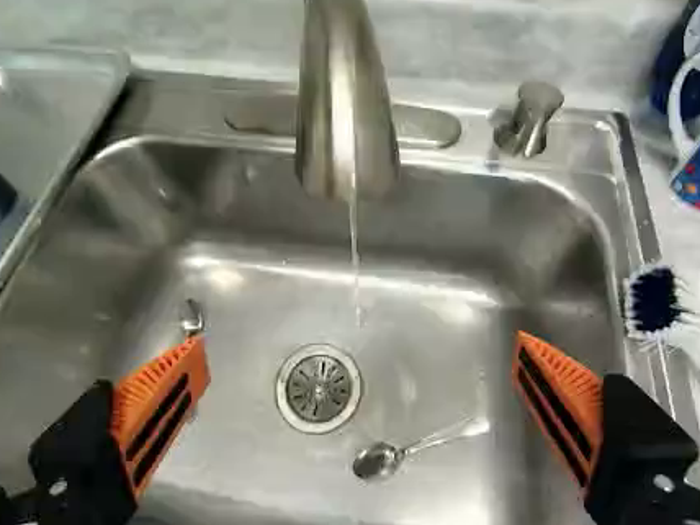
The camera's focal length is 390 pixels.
Between the faucet at [347, 92] and the metal tray at [64, 110], what's the distance in centimeters? 44
Is it the case that the metal tray at [64, 110] is closer to the camera than the faucet at [347, 92]? (yes/no) no
Which has the larger depth value, point [295, 396] or point [10, 458]? point [295, 396]
Depth to point [215, 426], please. (Unit: centimeters) 50
In this picture, how far from the camera is the sink basin at [260, 502] in centimeters? 46
